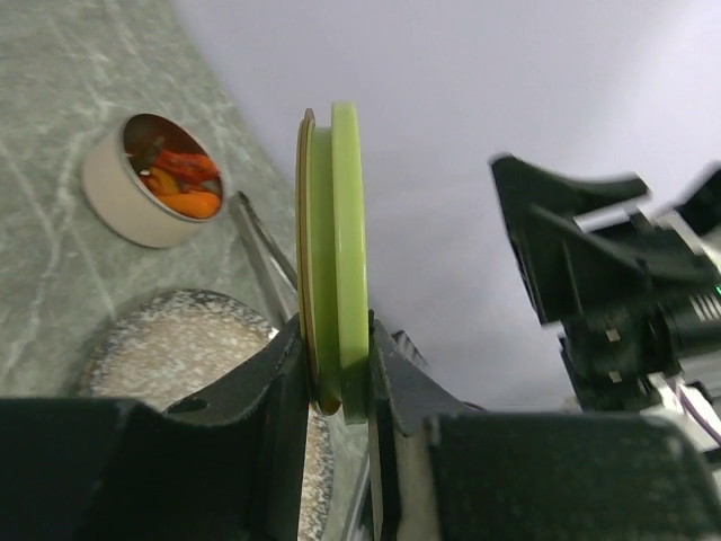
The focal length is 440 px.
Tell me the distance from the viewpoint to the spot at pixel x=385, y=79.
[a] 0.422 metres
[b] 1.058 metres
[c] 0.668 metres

c

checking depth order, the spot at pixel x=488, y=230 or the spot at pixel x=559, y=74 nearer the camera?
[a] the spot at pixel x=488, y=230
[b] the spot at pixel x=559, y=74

b

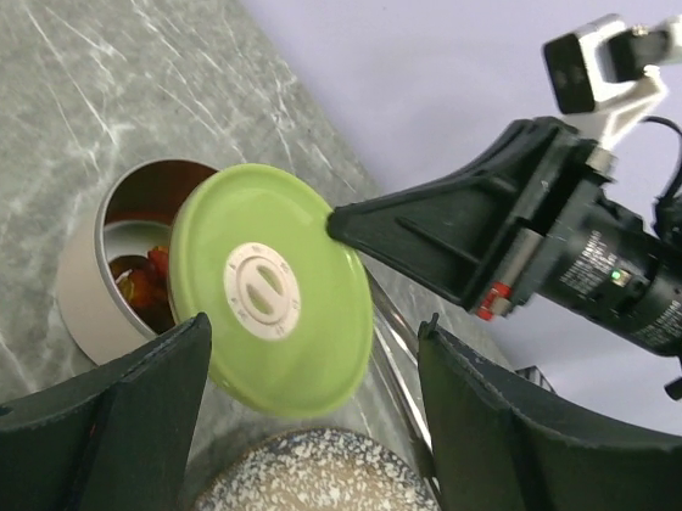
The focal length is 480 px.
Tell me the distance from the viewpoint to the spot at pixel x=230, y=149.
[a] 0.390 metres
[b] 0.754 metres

a

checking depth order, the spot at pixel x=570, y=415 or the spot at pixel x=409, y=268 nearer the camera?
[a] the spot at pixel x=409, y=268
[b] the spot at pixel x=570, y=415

b

